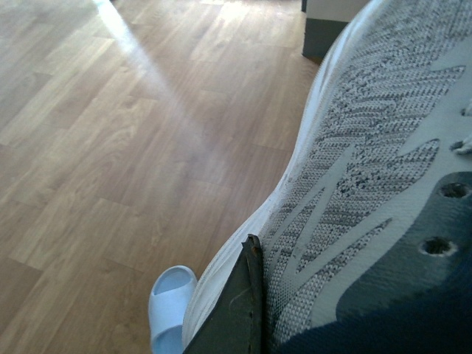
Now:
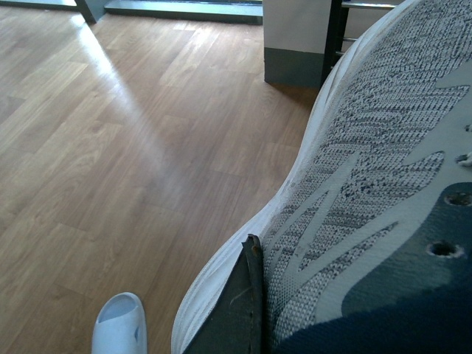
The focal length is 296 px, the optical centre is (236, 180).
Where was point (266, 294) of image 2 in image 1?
on the gripper
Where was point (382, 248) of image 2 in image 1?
on the gripper
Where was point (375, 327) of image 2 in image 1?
on the gripper
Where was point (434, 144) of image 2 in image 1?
moved
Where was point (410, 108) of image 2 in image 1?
moved
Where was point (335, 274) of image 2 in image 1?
on the gripper
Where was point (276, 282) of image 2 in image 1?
on the gripper
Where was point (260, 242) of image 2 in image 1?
on the gripper
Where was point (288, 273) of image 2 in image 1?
on the gripper
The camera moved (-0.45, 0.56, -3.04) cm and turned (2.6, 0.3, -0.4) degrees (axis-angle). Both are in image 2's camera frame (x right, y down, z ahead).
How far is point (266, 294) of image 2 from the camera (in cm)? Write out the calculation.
Match in image 1: it moves with the camera, so can't triangulate
Estimated depth ≈ 7.5 cm
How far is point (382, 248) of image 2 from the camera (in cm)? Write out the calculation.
Match in image 1: it moves with the camera, so can't triangulate
Estimated depth ≈ 6.0 cm
